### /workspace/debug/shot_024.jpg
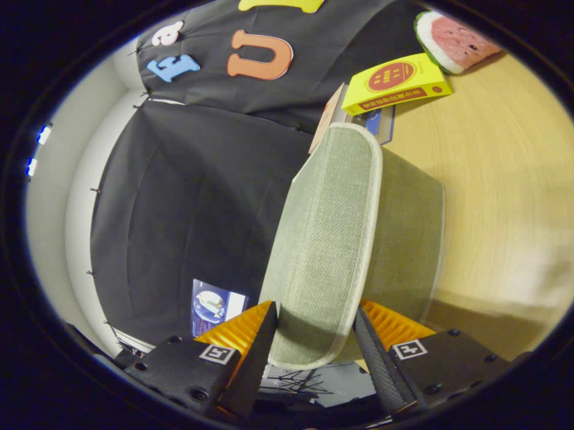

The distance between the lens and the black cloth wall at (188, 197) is 924 mm.
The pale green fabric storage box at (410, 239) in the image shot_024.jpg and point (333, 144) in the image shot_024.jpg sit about 129 mm from each other.
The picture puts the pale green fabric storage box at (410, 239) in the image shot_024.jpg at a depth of 162 mm.
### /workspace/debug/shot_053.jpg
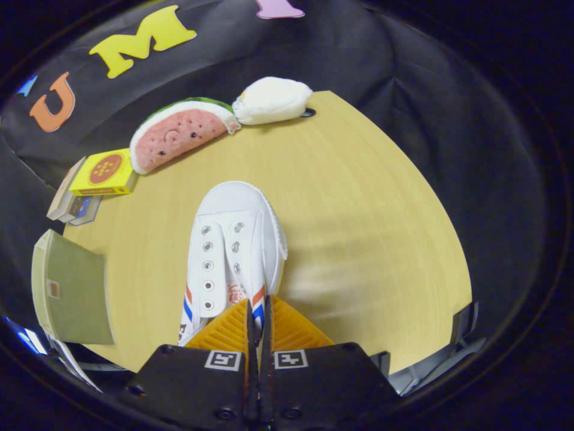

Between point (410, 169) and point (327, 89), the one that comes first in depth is point (410, 169).
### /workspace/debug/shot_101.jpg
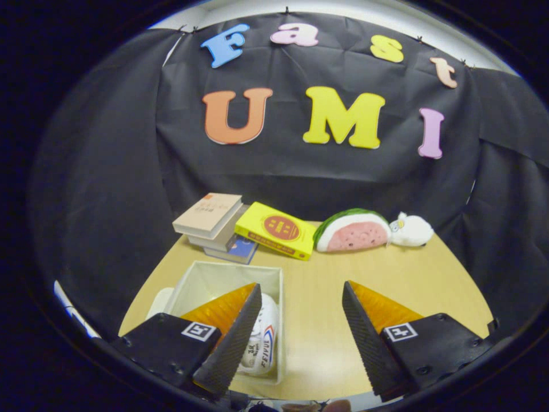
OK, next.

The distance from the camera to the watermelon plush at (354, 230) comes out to 562 mm.
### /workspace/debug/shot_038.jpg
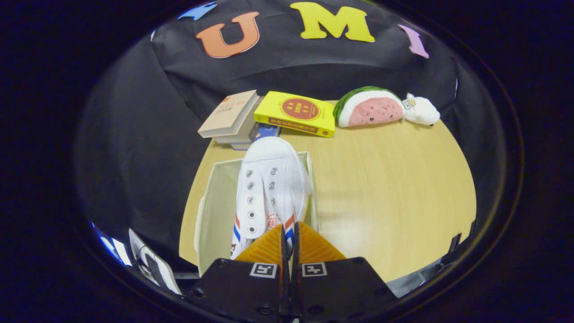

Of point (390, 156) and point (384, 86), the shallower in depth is point (390, 156).
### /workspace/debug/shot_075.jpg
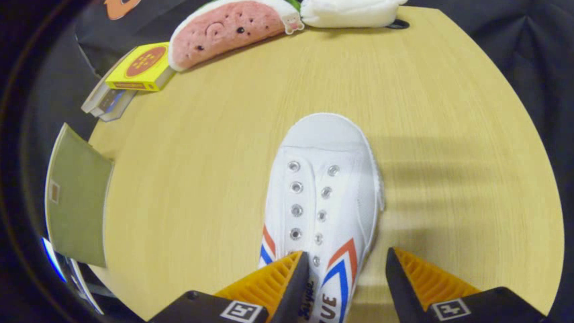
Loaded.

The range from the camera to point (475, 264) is 102 mm.
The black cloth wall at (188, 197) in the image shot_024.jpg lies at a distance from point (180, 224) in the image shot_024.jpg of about 171 mm.
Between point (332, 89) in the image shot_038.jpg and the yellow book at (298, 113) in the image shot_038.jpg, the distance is 346 mm.
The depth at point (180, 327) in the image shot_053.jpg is 214 mm.
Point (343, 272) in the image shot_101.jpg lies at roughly 504 mm from the camera.
